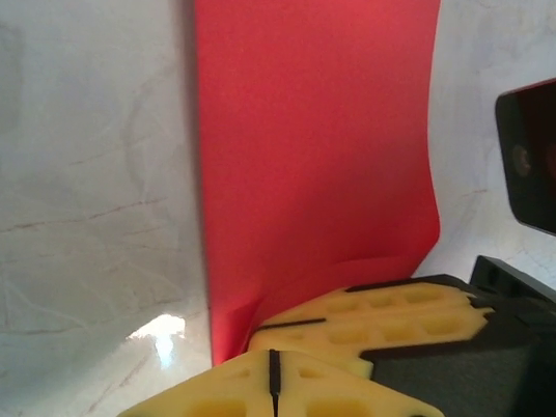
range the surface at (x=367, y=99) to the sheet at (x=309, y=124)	1.0 inches.
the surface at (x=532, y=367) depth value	3.6 inches.
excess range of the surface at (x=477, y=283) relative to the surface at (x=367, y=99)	1.1 inches.
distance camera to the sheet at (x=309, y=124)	4.5 inches.
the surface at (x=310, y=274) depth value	5.1 inches.
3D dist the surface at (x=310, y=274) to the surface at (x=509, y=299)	2.2 inches.
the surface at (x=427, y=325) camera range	4.2 inches.
